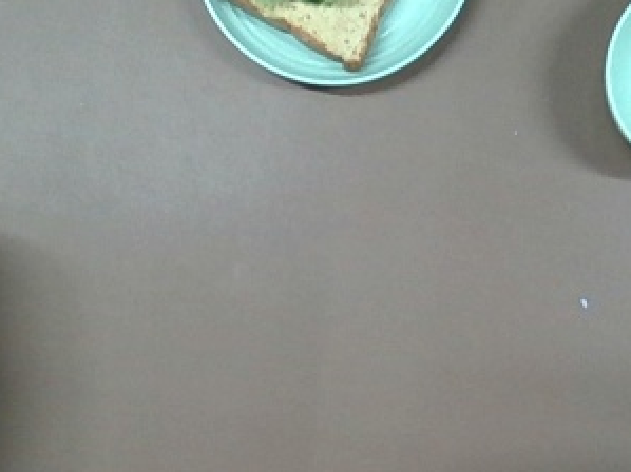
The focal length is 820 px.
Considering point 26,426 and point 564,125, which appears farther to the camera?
point 26,426

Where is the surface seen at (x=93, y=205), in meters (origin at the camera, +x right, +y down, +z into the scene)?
(-0.163, -0.021, 0.621)

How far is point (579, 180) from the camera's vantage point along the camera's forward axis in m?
0.587

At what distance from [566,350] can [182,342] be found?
0.935 ft

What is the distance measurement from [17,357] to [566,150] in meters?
0.436

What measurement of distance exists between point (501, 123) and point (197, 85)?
22.0 cm

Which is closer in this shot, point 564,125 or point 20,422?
point 564,125

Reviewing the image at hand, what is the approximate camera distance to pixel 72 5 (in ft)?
2.042

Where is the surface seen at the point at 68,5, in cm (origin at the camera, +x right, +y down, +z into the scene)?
(-17.7, -16.3, 62.3)

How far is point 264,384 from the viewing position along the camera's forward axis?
60.9 centimetres

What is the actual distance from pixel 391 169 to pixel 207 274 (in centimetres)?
15.5

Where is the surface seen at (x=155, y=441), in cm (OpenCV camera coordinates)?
(-12.2, 15.8, 61.7)

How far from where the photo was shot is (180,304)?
2.016 feet

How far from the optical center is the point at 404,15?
0.589 meters

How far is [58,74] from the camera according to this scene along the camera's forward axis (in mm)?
623

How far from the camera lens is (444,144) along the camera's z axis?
59.6 cm

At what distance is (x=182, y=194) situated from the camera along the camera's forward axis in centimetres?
61.5

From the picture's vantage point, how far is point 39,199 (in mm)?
625

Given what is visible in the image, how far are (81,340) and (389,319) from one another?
233 millimetres

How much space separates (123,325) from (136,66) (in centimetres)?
18.9

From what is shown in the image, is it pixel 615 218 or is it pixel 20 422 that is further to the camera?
pixel 20 422
